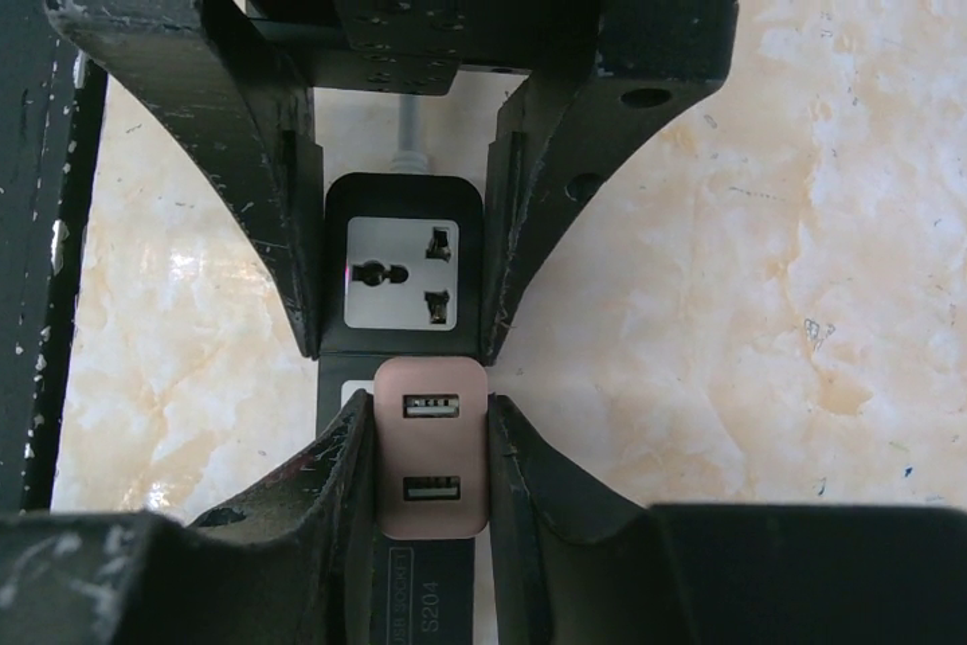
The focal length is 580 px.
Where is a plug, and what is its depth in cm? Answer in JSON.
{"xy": [429, 390], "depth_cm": 12.8}
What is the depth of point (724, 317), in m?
0.213
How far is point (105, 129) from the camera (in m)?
0.204
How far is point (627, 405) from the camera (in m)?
0.209
